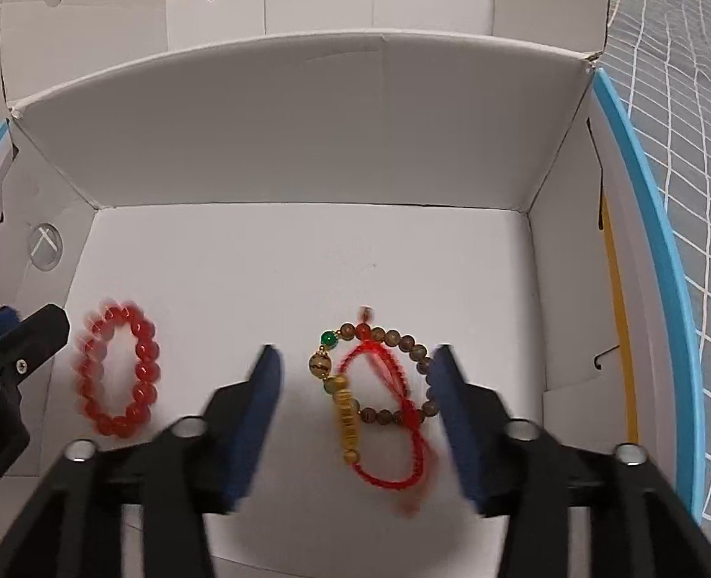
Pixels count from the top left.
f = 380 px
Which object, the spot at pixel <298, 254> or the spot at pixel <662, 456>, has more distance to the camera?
The spot at pixel <298, 254>
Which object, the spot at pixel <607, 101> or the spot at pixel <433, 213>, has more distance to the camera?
The spot at pixel <433, 213>
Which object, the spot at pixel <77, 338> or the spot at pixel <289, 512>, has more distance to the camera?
The spot at pixel <77, 338>
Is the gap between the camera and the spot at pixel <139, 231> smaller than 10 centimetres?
Nope
